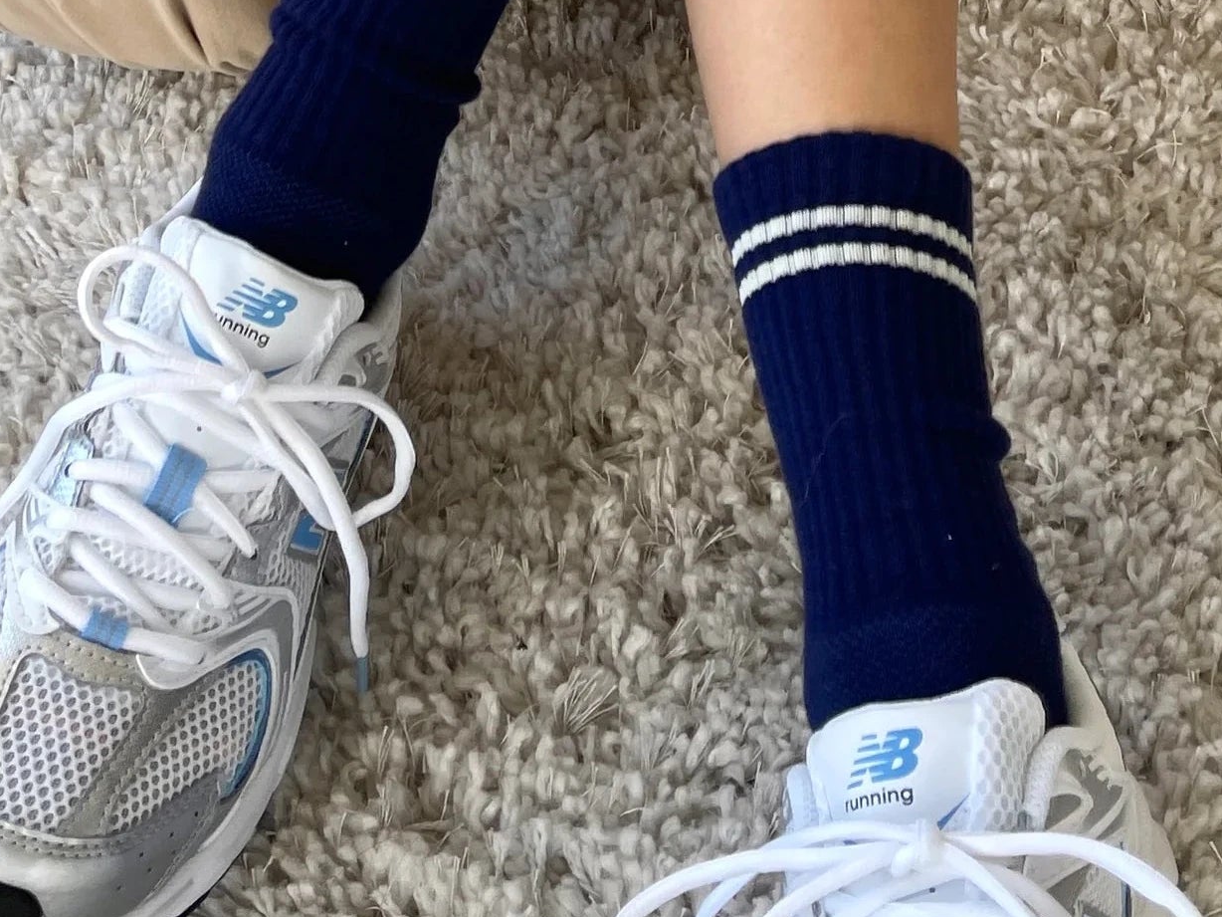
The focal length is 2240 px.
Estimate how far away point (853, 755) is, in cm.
60.5
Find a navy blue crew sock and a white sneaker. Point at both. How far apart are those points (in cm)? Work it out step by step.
Navy blue crew sock: at (886, 417), depth ≈ 62.4 cm
White sneaker: at (142, 611), depth ≈ 64.3 cm
Difference across the image ≈ 21.9 cm
Depth difference = 64.3 - 62.4 = 1.9 cm
Distance = √(difference across the image² + depth difference²) = √(21.9² + 1.9²) = 22.0 cm
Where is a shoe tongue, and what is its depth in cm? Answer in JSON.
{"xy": [930, 758], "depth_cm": 59.6}
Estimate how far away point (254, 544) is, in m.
0.660
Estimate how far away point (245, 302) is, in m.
0.659
